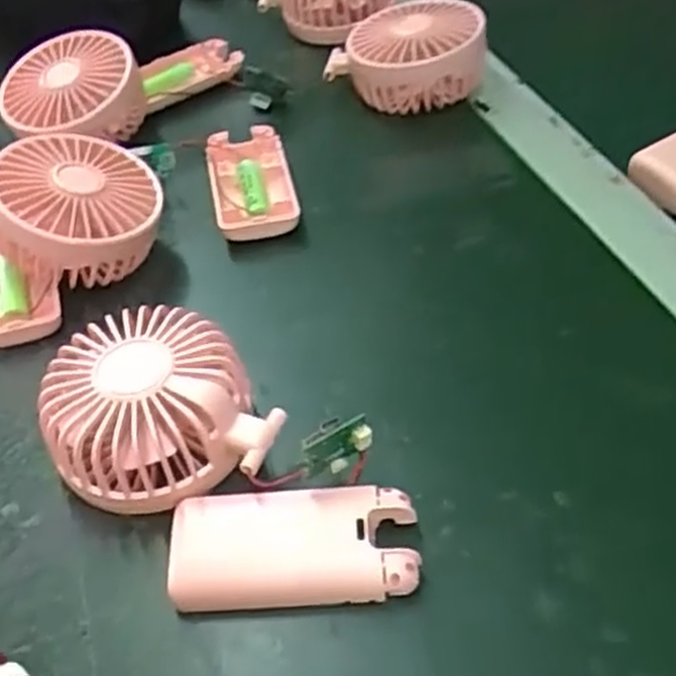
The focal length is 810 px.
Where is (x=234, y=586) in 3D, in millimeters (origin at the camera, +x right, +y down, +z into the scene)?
(-39, 94, 308)

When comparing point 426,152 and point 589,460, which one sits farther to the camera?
point 426,152

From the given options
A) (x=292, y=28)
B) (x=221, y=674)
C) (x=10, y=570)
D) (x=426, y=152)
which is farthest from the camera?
(x=292, y=28)

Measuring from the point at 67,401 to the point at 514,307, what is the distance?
8.36 inches

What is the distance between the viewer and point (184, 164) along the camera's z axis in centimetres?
48.5

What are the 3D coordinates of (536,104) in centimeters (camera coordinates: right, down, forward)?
(12.7, -15.0, 52.2)

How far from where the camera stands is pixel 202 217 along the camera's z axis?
47.3 cm

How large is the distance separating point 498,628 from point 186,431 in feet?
0.457

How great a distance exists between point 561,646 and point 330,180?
290 mm

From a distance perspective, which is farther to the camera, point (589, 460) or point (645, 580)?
point (589, 460)

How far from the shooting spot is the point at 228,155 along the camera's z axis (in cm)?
48.3

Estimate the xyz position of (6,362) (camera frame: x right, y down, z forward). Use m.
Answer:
(-0.168, 0.013, 0.404)

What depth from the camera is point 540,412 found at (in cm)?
36.5

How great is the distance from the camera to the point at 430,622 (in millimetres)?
306

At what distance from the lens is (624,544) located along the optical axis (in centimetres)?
32.4

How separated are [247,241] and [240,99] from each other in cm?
14.8

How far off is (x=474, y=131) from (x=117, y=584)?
0.336m

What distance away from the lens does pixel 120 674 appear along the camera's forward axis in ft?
0.985

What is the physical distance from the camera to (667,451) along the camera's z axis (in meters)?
0.349

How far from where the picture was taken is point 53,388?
0.333 meters

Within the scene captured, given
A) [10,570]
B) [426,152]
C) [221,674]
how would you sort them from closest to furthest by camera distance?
[221,674], [10,570], [426,152]

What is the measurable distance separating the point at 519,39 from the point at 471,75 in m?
0.183

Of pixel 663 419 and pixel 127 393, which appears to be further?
pixel 663 419
